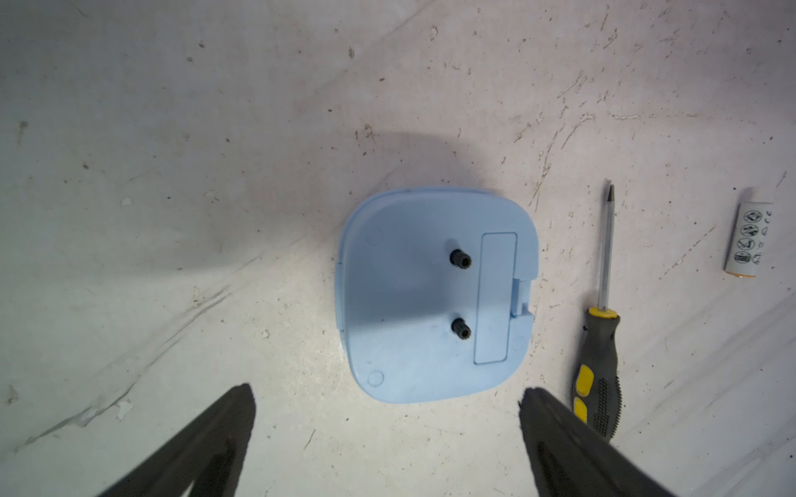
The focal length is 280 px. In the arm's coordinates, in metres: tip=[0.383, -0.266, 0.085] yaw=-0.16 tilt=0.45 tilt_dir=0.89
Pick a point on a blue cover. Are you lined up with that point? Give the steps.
Blue cover: pixel (402, 292)
Spot straight below the gripper: (378, 366)
Error right in the image: about 0.009 m
Error up in the image: about 0.030 m
Image right, in the arm's axes = (cos(yaw), sin(yaw)) = (cos(-0.16), sin(-0.16)) = (0.987, -0.159)
Image up, in the arm's axes = (-sin(yaw), cos(yaw)) = (0.159, 0.987)
Move = error right * image right + error up * image up = 0.009 * (0.987, -0.159) + 0.030 * (0.159, 0.987) = (0.014, 0.028) m
Target = tip + move = (0.383, -0.266) + (0.014, 0.028) = (0.397, -0.238) m
Length of the move = sqrt(0.014^2 + 0.028^2) = 0.031 m
Lined up (within 0.02 m)? 0.031 >= 0.02, so no
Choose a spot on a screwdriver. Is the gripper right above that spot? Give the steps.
Screwdriver: pixel (595, 387)
Spot straight below the gripper: (378, 366)
Error right in the image: about 0.142 m
Error up in the image: about -0.042 m
Image right, in the arm's axes = (cos(yaw), sin(yaw)) = (cos(-0.16), sin(-0.16)) = (0.987, -0.159)
Image up, in the arm's axes = (-sin(yaw), cos(yaw)) = (0.159, 0.987)
Move = error right * image right + error up * image up = 0.142 * (0.987, -0.159) + (-0.042) * (0.159, 0.987) = (0.133, -0.064) m
Target = tip + move = (0.383, -0.266) + (0.133, -0.064) = (0.516, -0.330) m
Length of the move = sqrt(0.133^2 + (-0.064)^2) = 0.148 m
Lined up (within 0.02 m)? 0.148 >= 0.02, so no
